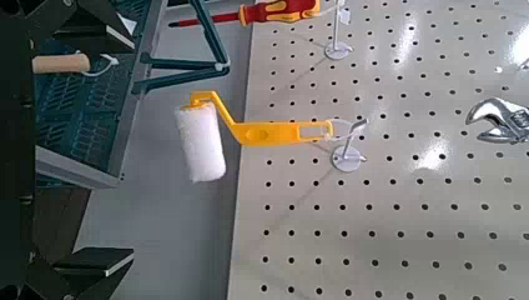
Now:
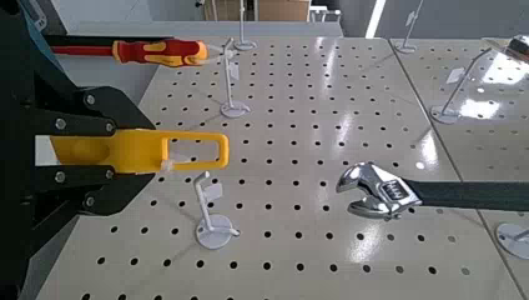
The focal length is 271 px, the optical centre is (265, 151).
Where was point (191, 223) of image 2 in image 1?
[326, 153]
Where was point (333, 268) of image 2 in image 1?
[448, 181]
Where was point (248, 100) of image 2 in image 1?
[349, 39]
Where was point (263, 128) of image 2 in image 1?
[369, 66]
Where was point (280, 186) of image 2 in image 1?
[393, 119]
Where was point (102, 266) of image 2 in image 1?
[270, 188]
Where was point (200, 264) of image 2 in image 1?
[341, 183]
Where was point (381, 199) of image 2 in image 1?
[509, 128]
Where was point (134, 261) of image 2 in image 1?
[291, 183]
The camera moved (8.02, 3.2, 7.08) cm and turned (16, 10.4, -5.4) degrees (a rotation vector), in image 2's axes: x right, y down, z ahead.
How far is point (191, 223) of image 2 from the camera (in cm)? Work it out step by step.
Match in image 1: (326, 153)
Lens distortion: small
Without the rotation = (326, 153) rotated by (-16, -10.4, 5.4) degrees = (273, 234)
Parallax in x = 273 - 191 = 82 px
Pixels from centre = 273 - 265 = 8 px
Depth = (focal length * move right - pixels from centre * move ahead) / parallax = (271 * 8.02 - 8 * 7.08) / 82 = (2173.42 - 56.64) / 82 = 2116.78 / 82 = 25.8 cm
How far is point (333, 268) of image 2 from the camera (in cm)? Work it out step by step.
Match in image 1: (448, 181)
Lens distortion: small
Without the rotation = (448, 181) rotated by (-16, -10.4, 5.4) degrees = (387, 270)
Parallax in x = 387 - 333 = 54 px
Pixels from centre = 387 - 265 = 122 px
Depth = (focal length * move right - pixels from centre * move ahead) / parallax = (271 * 8.02 - 122 * 7.08) / 54 = (2173.42 - 863.76) / 54 = 1309.66 / 54 = 24.3 cm
